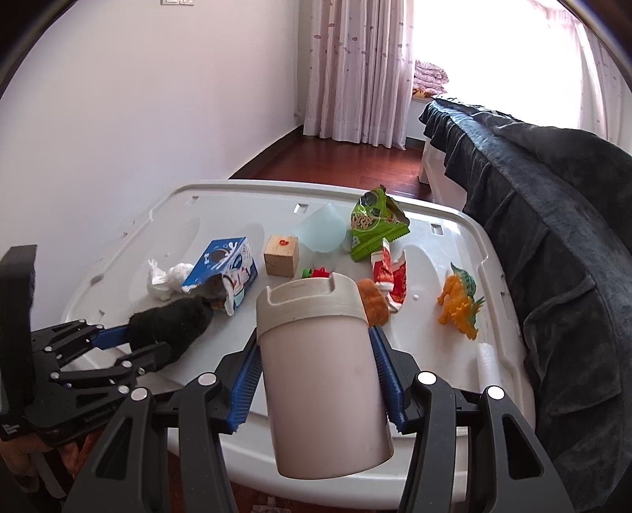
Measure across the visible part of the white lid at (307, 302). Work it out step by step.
True size ≈ 4.2 cm
Edges: (256, 310), (359, 295)
Size in the image = √((359 − 256)² + (310 − 295)²) = 104 px
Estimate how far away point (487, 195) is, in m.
0.380
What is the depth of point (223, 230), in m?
0.351
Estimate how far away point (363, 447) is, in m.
0.062
